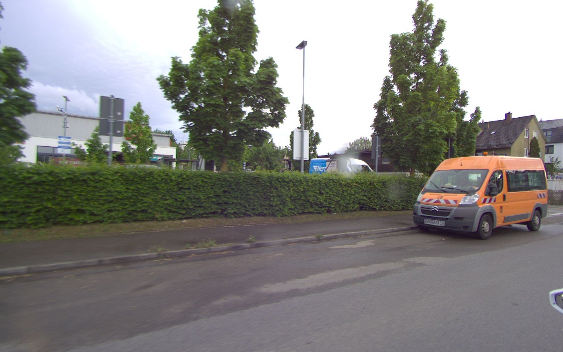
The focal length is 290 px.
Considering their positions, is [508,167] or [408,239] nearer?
[408,239]

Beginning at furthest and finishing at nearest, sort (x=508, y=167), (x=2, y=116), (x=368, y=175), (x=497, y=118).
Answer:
(x=497, y=118) > (x=368, y=175) > (x=508, y=167) > (x=2, y=116)

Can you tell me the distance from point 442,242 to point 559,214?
12128 millimetres

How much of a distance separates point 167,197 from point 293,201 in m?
4.39

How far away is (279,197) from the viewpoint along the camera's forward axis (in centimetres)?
1052

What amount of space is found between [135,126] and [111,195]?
684 inches

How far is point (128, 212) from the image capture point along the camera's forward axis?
818 centimetres

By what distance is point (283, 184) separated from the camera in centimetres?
1049

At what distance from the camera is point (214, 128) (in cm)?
905

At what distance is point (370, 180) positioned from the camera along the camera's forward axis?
1271 centimetres

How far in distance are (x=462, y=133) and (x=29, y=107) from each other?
72.3 feet

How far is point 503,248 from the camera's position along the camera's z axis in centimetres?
675

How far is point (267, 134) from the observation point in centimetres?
928

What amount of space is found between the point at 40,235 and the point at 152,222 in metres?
2.44

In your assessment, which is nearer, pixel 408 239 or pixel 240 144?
pixel 408 239

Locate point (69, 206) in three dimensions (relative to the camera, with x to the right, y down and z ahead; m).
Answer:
(-5.53, 0.70, 7.45)

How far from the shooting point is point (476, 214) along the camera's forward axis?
8.14 metres

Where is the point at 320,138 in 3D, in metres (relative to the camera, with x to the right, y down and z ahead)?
(4.33, -4.45, 33.89)

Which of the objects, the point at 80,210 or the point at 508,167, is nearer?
the point at 80,210

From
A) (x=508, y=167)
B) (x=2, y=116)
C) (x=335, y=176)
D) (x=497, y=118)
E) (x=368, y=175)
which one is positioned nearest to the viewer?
(x=2, y=116)

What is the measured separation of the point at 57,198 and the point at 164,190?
254 centimetres

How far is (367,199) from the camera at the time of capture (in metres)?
12.8

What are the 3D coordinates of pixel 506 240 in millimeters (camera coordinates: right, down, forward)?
(5977, 1617, 7743)
